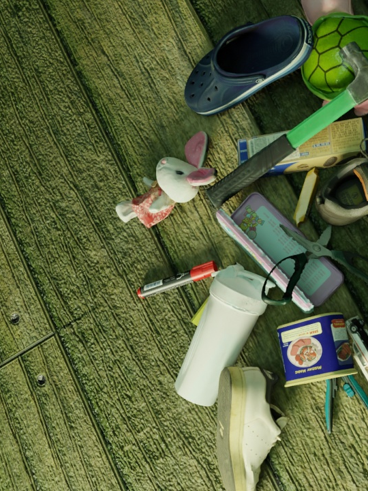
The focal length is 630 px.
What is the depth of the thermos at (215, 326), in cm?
99.2
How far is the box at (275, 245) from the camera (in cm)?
97.7
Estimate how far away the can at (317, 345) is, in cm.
95.0
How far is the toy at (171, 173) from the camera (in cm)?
103.9
